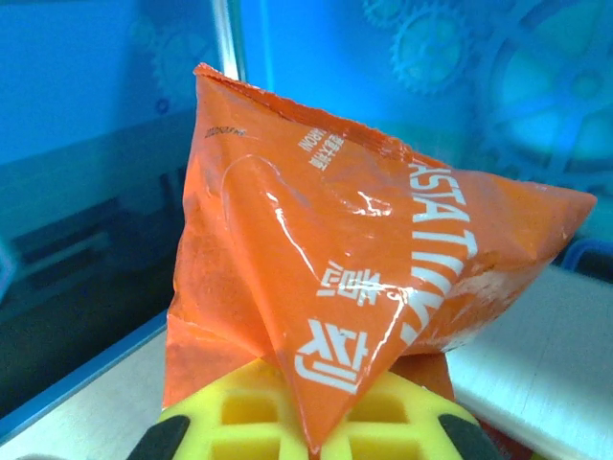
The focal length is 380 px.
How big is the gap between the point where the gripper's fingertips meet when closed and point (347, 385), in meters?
0.032

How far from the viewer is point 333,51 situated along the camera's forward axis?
2.111 feet

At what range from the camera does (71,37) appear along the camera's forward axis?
0.552 meters

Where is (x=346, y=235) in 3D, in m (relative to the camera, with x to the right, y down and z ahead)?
(0.008, 0.000, 0.082)

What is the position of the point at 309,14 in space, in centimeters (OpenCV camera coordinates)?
(0.3, -37.7, 64.1)

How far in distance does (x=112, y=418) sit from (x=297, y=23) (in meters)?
0.757

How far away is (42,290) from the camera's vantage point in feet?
2.090

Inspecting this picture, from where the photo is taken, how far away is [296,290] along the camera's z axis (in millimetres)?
72

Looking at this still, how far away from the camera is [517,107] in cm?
50.7

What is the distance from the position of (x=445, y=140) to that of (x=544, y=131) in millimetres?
136

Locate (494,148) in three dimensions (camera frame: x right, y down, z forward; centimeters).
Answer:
(27.5, -12.6, 54.8)

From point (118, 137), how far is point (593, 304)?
710 millimetres

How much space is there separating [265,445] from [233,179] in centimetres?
5.7

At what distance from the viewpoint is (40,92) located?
544 mm

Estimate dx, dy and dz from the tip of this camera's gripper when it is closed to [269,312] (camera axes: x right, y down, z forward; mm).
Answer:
(-9, -20, -21)

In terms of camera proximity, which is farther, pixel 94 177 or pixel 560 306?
pixel 94 177

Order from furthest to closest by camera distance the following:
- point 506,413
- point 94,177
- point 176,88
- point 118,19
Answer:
point 176,88
point 94,177
point 118,19
point 506,413

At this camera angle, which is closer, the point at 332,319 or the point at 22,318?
the point at 332,319

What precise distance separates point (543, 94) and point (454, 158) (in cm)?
14.7

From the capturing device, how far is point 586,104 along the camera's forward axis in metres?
0.459

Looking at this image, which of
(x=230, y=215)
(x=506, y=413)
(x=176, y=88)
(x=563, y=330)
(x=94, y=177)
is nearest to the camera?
(x=230, y=215)

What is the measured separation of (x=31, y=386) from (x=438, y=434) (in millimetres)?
851

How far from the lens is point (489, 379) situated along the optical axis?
0.914 feet

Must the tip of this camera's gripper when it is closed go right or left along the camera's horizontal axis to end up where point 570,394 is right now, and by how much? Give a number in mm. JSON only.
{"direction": "right", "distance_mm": 186}

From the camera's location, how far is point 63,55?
552 mm

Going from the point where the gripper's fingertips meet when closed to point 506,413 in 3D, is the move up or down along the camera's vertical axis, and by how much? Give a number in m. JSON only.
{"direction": "down", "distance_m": 0.090}

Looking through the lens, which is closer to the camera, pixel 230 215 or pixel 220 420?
pixel 220 420
